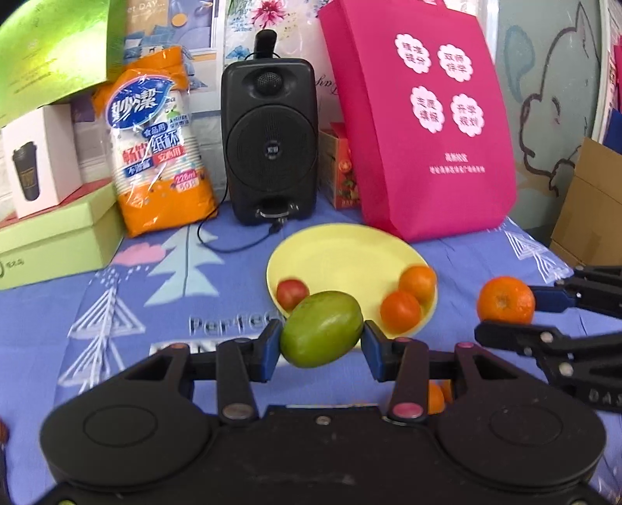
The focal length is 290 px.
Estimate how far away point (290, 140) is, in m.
0.358
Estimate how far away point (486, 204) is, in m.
0.422
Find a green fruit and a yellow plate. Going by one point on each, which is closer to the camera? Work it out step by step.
Green fruit: at (322, 329), depth ~ 13.4 cm
Yellow plate: at (342, 253), depth ~ 36.6 cm
Compare the depths: 13.4 < 36.6
Closer: green fruit
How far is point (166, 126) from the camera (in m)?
0.339
